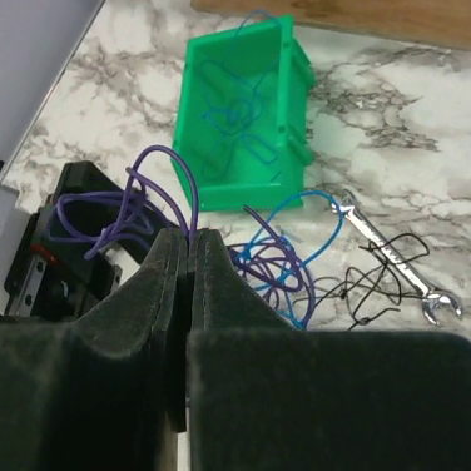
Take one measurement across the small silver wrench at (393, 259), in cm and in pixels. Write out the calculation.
True size ≈ 12.3 cm
Edges: (338, 204), (440, 306)
Size in pixels = √((440 − 338)² + (306 − 204)²) = 144 px
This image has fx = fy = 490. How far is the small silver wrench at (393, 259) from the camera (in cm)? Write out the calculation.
Depth = focal length × true size ÷ size in pixels = 490 × 12.3 ÷ 144 = 41.9 cm
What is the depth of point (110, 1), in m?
0.760
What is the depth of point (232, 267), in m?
0.106
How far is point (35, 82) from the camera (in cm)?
79.4
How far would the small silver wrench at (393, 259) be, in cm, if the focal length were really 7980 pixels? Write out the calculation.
Depth = focal length × true size ÷ size in pixels = 7980 × 12.3 ÷ 144 = 681.6 cm
